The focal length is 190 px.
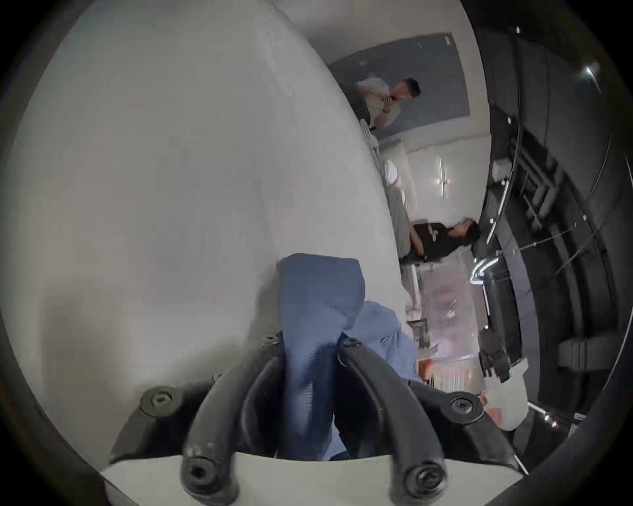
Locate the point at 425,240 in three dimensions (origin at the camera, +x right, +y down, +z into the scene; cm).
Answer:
(88.8, -9.7, 137.2)

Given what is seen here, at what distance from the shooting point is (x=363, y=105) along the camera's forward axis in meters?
1.19

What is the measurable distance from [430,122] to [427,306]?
6253 millimetres

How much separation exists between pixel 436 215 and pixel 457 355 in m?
4.74

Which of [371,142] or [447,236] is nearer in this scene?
[371,142]

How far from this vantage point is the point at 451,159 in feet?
8.66

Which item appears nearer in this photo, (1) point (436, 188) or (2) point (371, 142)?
(2) point (371, 142)

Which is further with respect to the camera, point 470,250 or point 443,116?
point 470,250

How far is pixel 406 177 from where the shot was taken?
3.00 metres

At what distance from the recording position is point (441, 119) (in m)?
2.04

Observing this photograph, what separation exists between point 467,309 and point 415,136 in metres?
5.67

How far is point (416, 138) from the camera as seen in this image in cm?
246.5

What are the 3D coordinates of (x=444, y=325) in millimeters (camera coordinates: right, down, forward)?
(4597, 2636, 5397)

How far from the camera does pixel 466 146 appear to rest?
2308 mm

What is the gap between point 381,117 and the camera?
1.42 meters

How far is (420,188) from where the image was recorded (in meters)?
3.37

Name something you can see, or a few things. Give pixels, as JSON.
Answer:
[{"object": "blue cloth", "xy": [308, 325]}]

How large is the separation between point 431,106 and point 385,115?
4.953 feet
